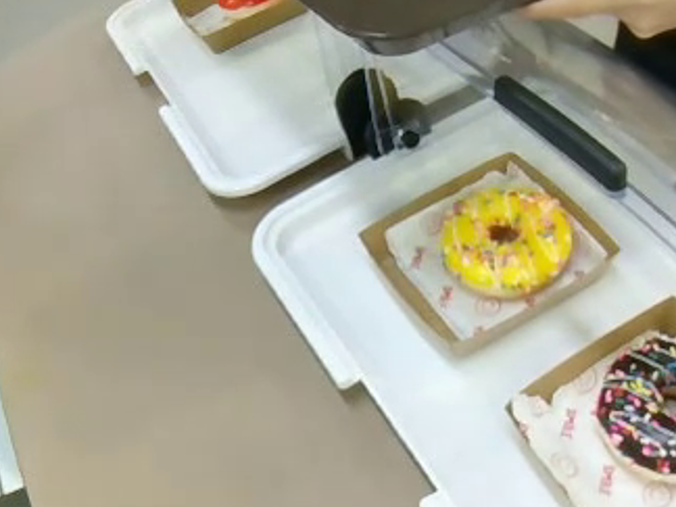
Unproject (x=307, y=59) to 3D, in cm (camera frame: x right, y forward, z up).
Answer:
(-3.1, 77.7, 20.4)

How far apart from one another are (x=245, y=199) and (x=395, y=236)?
15.6cm

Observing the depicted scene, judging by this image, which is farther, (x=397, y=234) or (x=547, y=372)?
(x=397, y=234)

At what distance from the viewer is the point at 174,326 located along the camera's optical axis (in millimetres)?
589

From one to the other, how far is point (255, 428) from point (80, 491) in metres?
0.141

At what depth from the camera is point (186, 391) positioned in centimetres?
54.6

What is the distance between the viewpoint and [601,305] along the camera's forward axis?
1.661 ft

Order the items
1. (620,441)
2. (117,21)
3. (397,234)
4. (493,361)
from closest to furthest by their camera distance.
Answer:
(620,441) < (493,361) < (397,234) < (117,21)

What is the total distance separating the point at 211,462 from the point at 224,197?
25.6 cm

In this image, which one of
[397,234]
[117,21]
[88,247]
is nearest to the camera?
[397,234]

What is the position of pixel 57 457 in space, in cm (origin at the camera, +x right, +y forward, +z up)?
(-21.5, 53.4, -15.2)

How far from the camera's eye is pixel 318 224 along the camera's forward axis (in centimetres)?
61.0

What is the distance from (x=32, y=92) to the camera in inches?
35.31

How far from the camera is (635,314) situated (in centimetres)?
49.7

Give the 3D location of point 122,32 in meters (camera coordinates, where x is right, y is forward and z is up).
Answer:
(-0.262, 0.883, 0.277)

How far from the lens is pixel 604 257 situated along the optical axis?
0.514 metres

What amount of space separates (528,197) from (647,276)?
10.4 cm

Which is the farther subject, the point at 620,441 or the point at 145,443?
the point at 145,443

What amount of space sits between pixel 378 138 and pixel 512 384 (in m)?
0.233

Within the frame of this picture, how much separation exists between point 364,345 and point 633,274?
0.201m

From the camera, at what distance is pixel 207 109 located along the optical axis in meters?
0.757

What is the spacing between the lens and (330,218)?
611mm

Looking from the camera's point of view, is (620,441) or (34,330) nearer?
(620,441)
